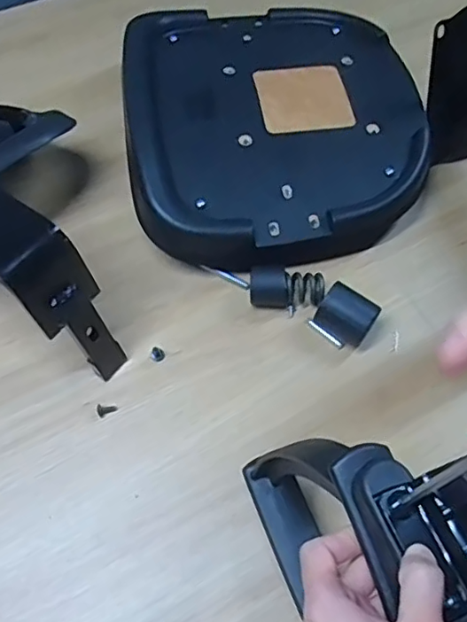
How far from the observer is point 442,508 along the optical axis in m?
0.329

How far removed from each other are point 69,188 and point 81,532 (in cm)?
47.8

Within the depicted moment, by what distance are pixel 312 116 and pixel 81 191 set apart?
349mm

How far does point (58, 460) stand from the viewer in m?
0.623

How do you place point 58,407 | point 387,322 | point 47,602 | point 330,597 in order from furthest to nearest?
point 387,322 > point 58,407 > point 47,602 > point 330,597

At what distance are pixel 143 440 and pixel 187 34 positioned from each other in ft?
2.010

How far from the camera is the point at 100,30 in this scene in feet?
3.816

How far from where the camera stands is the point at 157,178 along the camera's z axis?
28.06 inches

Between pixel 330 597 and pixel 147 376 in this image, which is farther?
pixel 147 376

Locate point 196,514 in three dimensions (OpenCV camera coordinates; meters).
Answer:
(-0.039, 0.215, 0.603)

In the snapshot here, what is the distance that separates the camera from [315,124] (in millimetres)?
788

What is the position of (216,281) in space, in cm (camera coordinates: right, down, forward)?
(-2.2, -3.9, 75.3)

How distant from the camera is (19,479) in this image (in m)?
0.614

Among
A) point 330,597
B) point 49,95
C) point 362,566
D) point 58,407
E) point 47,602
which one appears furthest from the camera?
point 49,95

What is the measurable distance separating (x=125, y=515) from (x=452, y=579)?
1.232 ft

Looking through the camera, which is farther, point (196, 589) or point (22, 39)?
point (22, 39)

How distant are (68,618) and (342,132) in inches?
26.28

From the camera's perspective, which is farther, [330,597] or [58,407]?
[58,407]

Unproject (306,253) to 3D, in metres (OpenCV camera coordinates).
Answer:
(0.093, -0.074, 0.732)

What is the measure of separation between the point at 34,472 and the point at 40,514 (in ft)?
0.147

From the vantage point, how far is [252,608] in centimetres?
55.5

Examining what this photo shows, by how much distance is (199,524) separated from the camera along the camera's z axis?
59.7 centimetres

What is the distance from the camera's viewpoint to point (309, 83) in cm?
82.7
